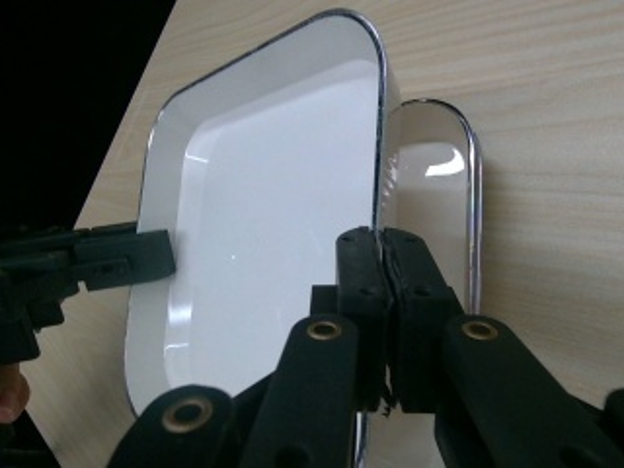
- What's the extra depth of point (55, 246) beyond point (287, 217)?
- 3.8cm
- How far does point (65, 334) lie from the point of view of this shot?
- 35.6cm
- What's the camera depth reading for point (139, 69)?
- 50.9cm
